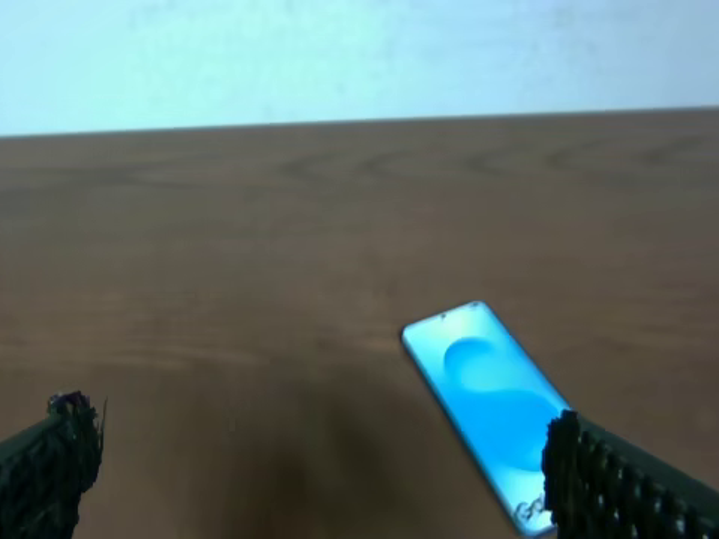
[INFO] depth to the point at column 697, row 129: 23.5 in
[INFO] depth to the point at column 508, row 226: 18.4 in
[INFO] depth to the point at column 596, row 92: 24.0 in
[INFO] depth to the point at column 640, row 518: 3.0 in
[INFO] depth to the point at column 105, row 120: 22.6 in
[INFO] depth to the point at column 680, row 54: 23.1 in
